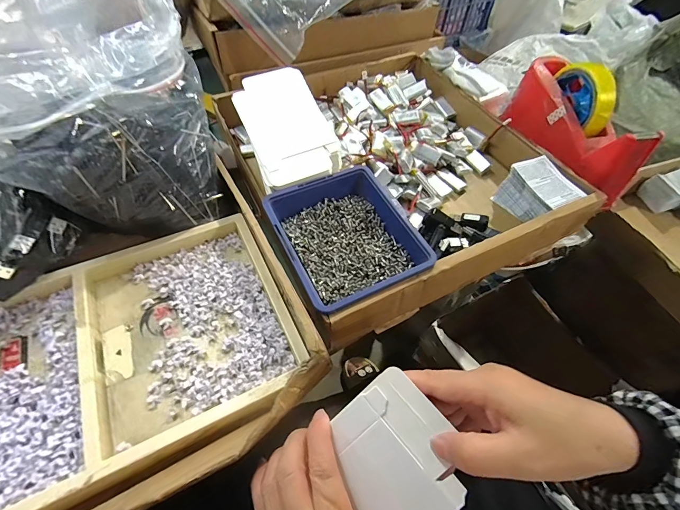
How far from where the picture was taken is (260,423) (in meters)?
0.252

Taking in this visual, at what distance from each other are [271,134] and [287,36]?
0.520 ft

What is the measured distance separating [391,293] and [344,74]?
405 millimetres

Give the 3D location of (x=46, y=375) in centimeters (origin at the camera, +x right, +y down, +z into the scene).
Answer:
(-24.1, 9.9, 28.1)

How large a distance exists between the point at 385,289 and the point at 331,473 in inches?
5.63

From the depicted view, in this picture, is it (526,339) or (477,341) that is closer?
(526,339)

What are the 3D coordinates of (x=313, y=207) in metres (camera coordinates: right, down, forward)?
(-0.029, -0.051, 0.364)

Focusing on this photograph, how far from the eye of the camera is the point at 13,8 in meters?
0.397

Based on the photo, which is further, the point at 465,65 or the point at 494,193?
the point at 465,65

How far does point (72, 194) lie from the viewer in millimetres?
297

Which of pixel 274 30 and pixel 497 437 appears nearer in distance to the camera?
pixel 497 437

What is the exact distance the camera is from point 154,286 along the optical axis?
0.336m

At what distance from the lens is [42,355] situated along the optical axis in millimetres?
291

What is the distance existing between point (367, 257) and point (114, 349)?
9.59 inches

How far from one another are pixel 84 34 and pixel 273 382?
48.1 cm

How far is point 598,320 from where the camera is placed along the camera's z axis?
79.5cm

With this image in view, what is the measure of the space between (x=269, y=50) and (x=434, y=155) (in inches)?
10.28

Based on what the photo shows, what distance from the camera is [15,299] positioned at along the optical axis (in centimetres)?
31.5

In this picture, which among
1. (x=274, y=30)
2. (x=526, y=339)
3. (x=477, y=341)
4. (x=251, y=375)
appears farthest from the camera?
(x=477, y=341)

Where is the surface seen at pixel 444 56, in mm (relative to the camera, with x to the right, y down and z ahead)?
(167, -316, 539)

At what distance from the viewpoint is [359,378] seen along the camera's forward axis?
973 mm

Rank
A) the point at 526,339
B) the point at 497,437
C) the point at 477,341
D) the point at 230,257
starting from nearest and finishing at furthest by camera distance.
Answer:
the point at 497,437 < the point at 230,257 < the point at 526,339 < the point at 477,341

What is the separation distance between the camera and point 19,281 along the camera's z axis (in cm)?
30.3
